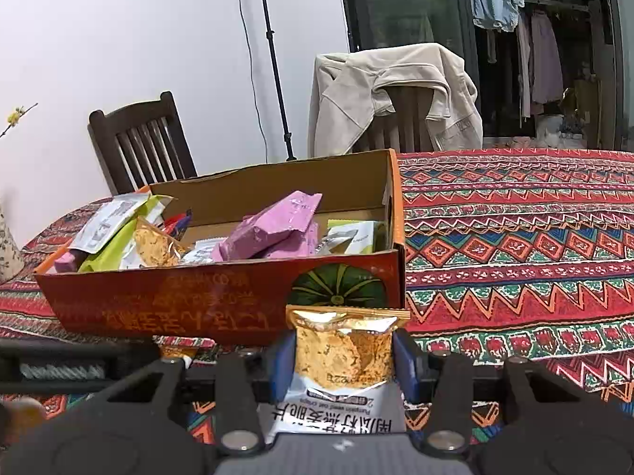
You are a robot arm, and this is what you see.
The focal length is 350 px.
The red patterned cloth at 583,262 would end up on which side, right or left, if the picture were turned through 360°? right
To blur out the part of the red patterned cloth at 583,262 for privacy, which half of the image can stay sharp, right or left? left
